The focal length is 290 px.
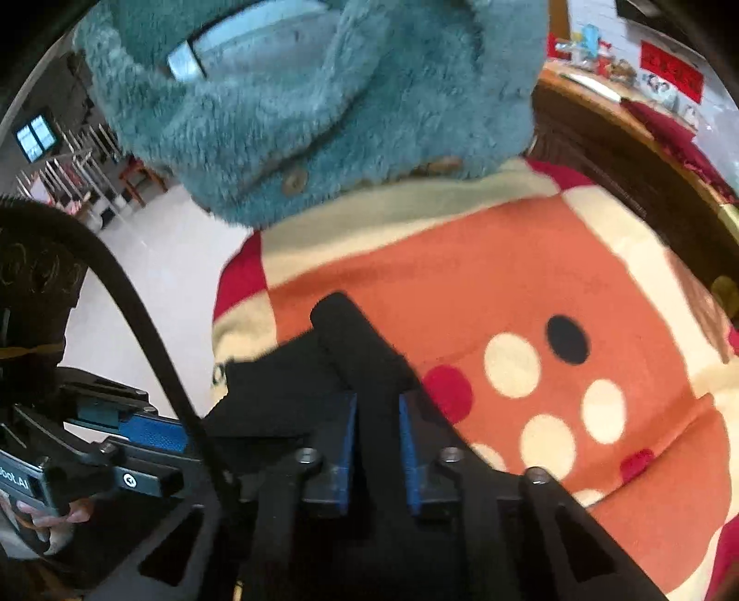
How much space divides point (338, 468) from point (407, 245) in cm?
15.7

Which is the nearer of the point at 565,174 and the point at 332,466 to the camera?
the point at 332,466

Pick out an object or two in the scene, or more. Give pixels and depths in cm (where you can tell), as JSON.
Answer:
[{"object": "blanket", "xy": [531, 287], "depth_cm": 15.6}, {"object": "dark wooden cabinet", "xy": [624, 157]}, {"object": "teal fleece jacket", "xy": [324, 93], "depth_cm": 14.4}]

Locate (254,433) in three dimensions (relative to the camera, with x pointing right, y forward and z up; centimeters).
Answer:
(-6.1, 13.2, -5.5)

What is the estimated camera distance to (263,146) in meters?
0.157

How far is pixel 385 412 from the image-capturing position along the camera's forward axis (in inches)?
4.69

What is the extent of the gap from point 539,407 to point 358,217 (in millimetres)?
178

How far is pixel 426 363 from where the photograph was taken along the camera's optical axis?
0.497 feet

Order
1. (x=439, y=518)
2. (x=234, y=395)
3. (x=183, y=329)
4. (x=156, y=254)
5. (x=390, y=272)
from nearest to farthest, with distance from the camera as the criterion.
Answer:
1. (x=439, y=518)
2. (x=234, y=395)
3. (x=390, y=272)
4. (x=183, y=329)
5. (x=156, y=254)

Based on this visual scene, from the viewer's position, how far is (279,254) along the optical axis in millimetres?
204

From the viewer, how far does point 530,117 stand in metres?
0.175

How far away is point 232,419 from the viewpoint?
141mm

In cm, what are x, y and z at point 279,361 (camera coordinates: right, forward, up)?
(-5.6, 16.7, -2.0)

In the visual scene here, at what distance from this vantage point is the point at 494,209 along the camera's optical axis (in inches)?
7.50

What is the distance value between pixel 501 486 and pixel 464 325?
0.101 metres

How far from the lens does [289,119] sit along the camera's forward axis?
147 mm

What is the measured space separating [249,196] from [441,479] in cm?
24.0

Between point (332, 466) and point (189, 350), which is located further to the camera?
point (189, 350)
